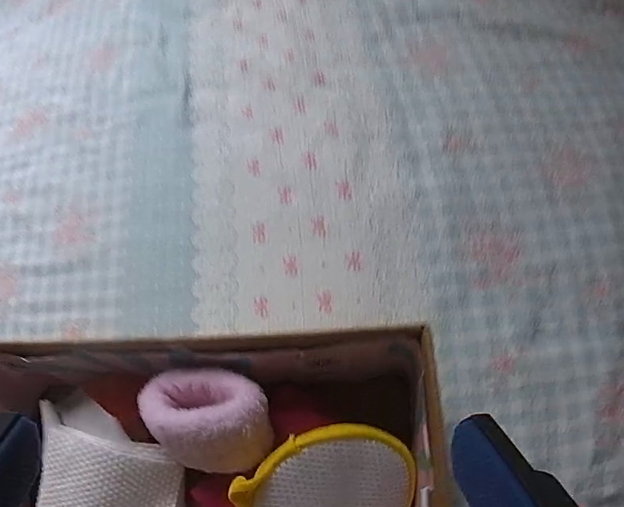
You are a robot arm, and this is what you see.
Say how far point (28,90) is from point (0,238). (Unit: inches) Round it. 8 inches
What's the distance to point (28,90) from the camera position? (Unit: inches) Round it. 19 inches
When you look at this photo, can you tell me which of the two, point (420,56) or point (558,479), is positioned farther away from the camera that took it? Point (420,56)
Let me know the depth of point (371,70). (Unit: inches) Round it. 17 inches
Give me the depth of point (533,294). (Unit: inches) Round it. 13 inches
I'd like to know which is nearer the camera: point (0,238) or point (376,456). Point (376,456)
